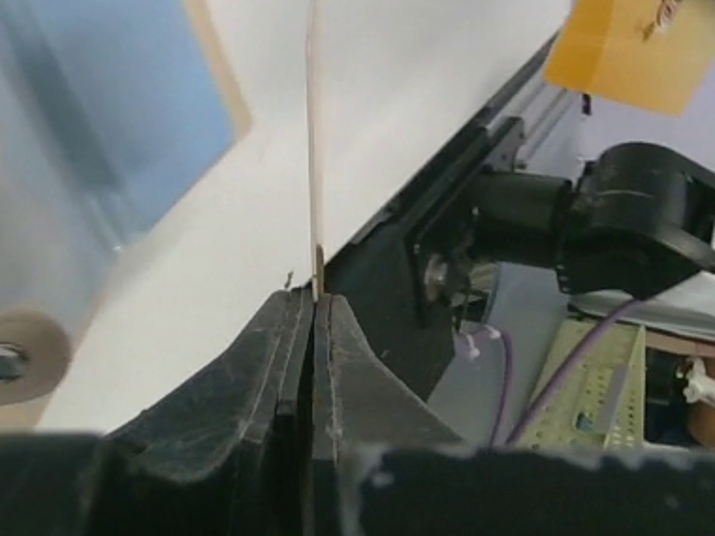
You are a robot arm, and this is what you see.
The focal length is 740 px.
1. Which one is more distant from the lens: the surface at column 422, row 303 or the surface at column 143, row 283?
surface at column 422, row 303
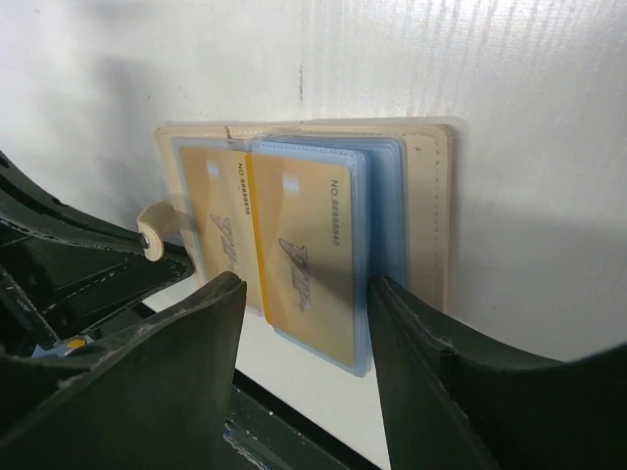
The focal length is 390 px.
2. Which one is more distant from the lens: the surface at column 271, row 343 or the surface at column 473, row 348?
surface at column 271, row 343
